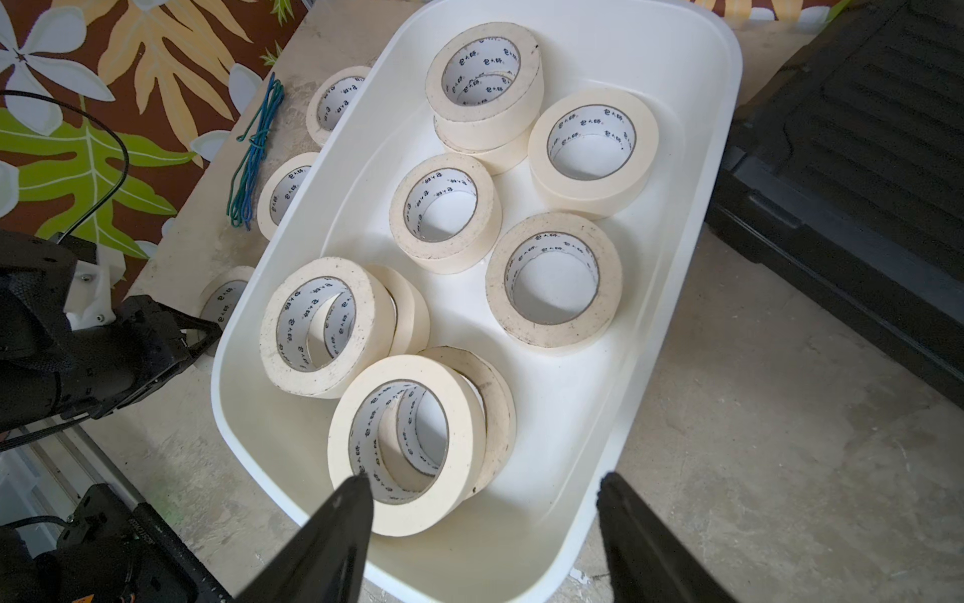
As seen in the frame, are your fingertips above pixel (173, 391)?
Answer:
no
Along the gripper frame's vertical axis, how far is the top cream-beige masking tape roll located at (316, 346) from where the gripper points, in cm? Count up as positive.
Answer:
-9.9
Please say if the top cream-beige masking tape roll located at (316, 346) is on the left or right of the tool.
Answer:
left
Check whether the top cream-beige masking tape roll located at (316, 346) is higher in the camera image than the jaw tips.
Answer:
yes
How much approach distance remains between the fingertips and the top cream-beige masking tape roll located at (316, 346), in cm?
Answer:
21.6
